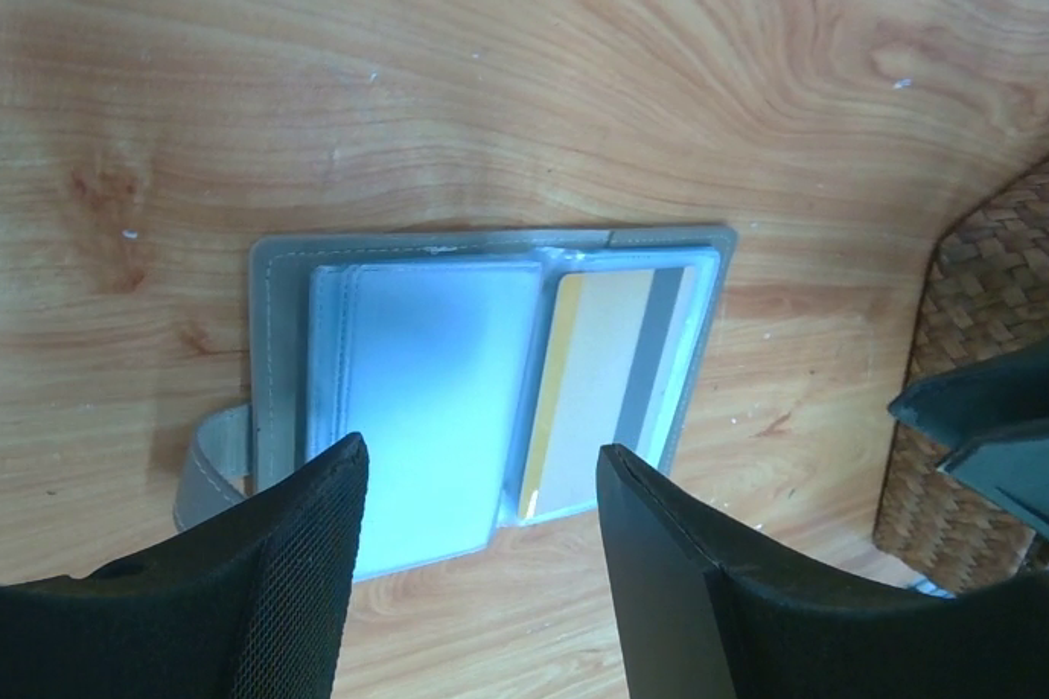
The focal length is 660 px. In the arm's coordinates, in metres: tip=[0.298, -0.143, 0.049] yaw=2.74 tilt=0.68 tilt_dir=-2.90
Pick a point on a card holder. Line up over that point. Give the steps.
Card holder: at (495, 349)
Going straight down, the gripper lands at: (415, 389)
Offset right in the image ≈ 0.024 m
Offset up in the image ≈ 0.007 m
Image right, in the arm's axes = (cos(yaw), sin(yaw)) = (cos(2.74), sin(2.74)) = (-0.920, 0.391)
Image up, in the arm's axes = (-sin(yaw), cos(yaw)) = (-0.391, -0.920)
Move = offset right × image right + offset up × image up = 0.024 × (-0.920, 0.391) + 0.007 × (-0.391, -0.920) = (-0.025, 0.003) m
Target = tip + move = (0.298, -0.143) + (-0.025, 0.003) = (0.273, -0.140) m
Distance to move = √((-0.025)² + 0.003²) = 0.025 m
Lined up before the move (within 0.02 m)? 0.025 ≥ 0.02, so no
